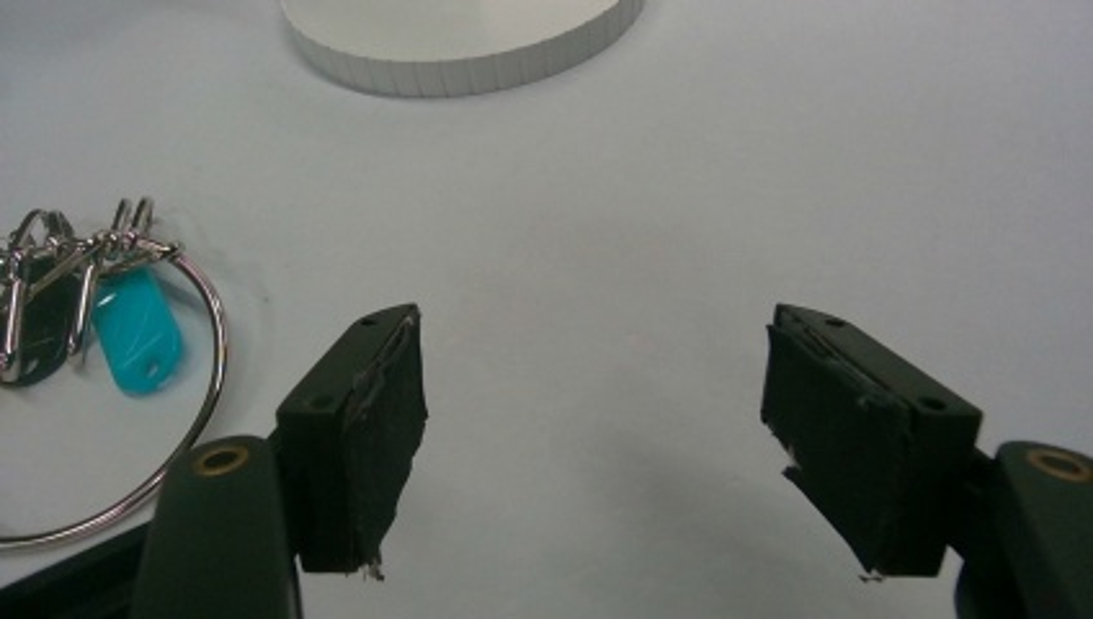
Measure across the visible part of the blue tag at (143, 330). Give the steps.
Actual span ≈ 2.1 cm
Endpoints: (101, 344), (174, 320)
Span in the image = √((174 - 101)² + (344 - 320)²) = 77 px
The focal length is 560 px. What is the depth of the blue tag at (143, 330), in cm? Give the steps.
Depth = focal length × actual span / span in the image = 560 × 2.1 / 77 = 15.3 cm
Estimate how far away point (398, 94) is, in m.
0.221
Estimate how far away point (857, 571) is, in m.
0.119
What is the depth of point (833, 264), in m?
0.163
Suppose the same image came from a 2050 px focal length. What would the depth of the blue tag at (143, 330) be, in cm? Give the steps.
Depth = focal length × actual span / span in the image = 2050 × 2.1 / 77 = 55.9 cm
